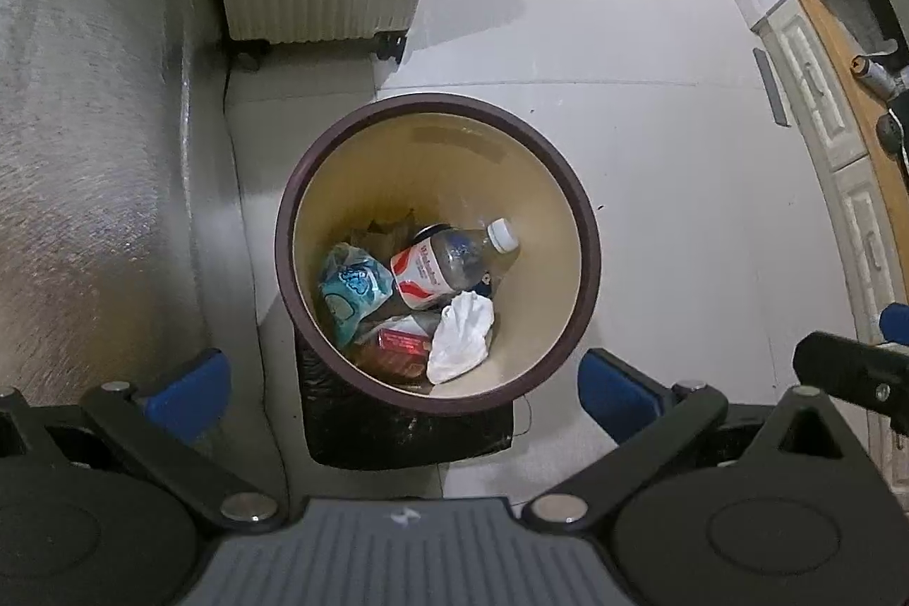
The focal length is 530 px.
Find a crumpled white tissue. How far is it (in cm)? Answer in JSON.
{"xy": [462, 336], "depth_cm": 49.3}
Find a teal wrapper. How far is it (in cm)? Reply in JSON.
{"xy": [353, 287], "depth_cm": 49.5}
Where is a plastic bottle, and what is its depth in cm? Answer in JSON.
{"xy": [452, 264], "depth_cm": 51.4}
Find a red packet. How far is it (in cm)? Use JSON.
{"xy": [404, 341], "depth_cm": 51.4}
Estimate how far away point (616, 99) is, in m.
1.086
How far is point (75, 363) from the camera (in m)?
0.200
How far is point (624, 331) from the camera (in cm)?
94.2
